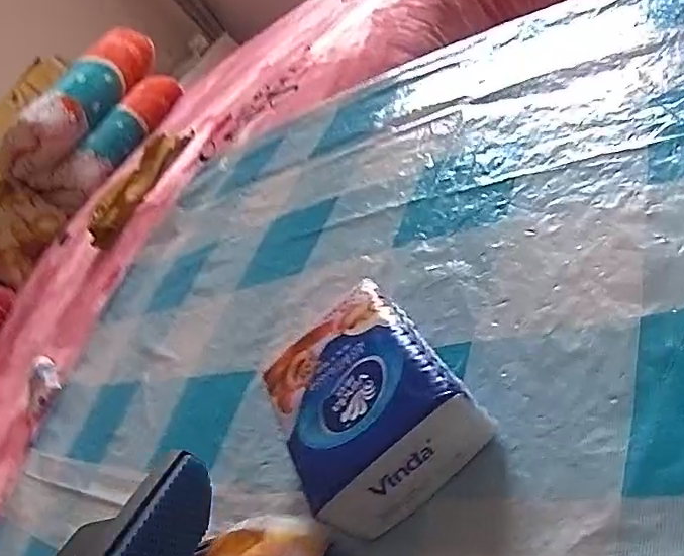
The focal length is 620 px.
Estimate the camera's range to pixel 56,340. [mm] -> 1113 mm
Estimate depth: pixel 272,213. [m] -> 0.383 m
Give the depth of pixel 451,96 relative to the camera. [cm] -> 33.4 cm
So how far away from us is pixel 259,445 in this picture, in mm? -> 239 mm
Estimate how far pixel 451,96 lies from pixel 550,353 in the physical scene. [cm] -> 20.2 cm
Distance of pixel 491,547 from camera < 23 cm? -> yes
